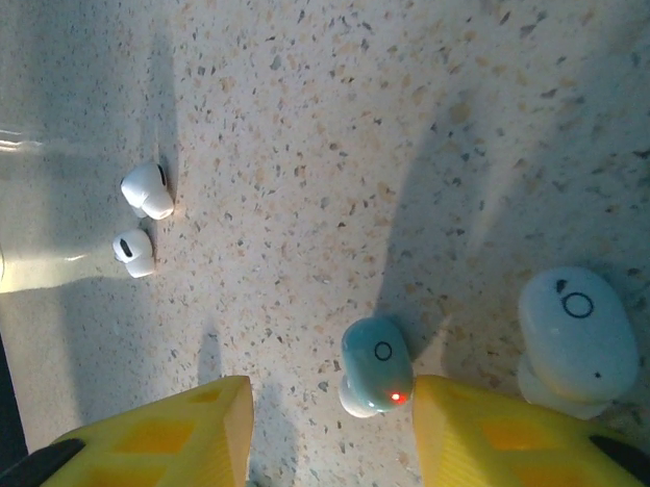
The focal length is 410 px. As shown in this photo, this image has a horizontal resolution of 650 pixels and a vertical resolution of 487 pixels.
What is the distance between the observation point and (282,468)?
141 millimetres

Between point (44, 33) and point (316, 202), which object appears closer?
point (316, 202)

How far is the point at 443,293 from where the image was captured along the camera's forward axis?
9.0 centimetres

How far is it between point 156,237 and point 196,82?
0.073m

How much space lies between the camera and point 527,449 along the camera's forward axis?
6.2cm

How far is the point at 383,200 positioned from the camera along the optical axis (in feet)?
0.319

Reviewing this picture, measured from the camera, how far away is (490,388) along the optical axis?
0.085 meters

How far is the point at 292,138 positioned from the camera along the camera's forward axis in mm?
116

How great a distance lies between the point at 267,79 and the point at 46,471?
0.105 meters

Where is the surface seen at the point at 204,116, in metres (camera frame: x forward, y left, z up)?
(0.145, 0.043, 0.045)

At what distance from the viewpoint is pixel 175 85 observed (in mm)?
156

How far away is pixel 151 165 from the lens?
16.3cm

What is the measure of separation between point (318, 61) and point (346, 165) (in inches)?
1.12

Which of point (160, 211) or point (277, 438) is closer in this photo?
point (277, 438)

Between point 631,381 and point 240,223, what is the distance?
111 mm

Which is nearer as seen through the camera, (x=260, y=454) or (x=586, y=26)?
(x=586, y=26)

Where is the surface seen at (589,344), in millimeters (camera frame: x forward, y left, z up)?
(65, -43, -16)
